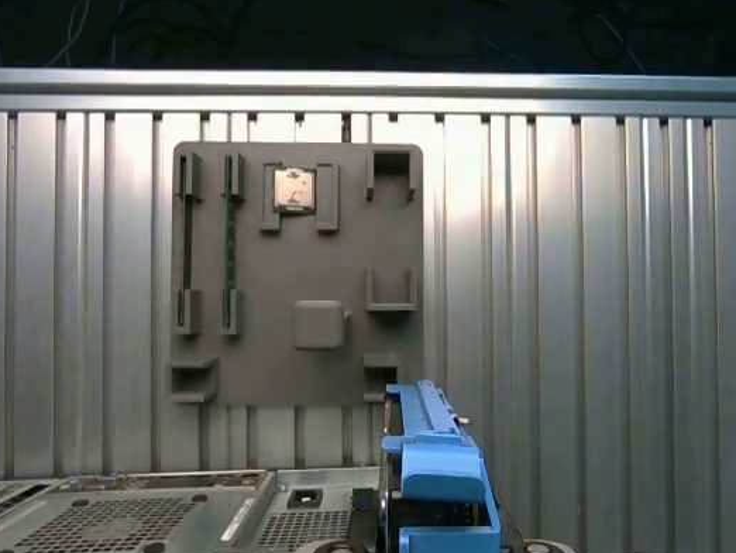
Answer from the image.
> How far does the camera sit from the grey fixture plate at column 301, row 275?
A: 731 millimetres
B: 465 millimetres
B
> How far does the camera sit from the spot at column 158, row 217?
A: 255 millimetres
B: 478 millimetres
B
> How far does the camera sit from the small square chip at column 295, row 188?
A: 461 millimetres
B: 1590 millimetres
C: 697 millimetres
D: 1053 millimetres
A
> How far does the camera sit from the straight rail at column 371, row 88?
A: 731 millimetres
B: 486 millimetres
B
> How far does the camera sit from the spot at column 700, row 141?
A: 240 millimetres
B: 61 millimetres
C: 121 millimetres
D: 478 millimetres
D
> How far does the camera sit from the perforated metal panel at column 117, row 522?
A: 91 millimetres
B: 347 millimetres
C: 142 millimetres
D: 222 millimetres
B
